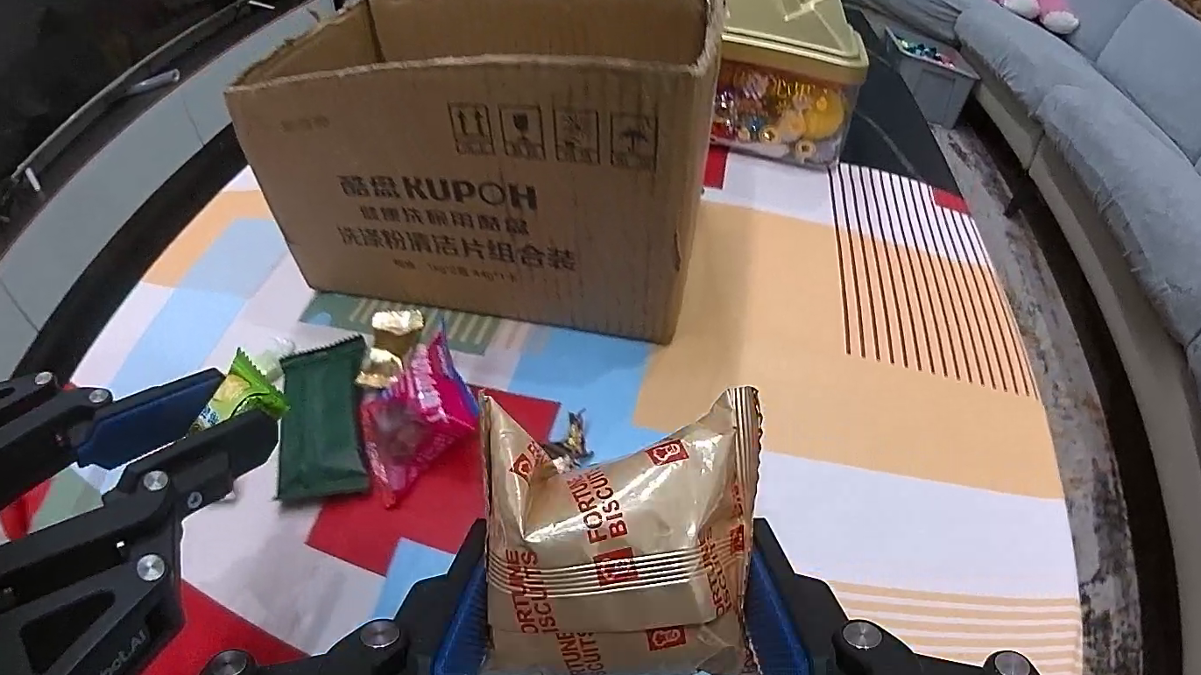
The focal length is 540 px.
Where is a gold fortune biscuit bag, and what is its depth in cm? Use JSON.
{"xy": [613, 566], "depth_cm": 8.8}
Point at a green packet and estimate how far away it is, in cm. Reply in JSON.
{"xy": [321, 447], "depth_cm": 23.3}
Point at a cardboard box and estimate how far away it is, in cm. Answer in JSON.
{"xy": [497, 147], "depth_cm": 19.5}
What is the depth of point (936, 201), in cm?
37.7
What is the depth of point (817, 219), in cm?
35.4
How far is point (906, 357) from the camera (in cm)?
28.1
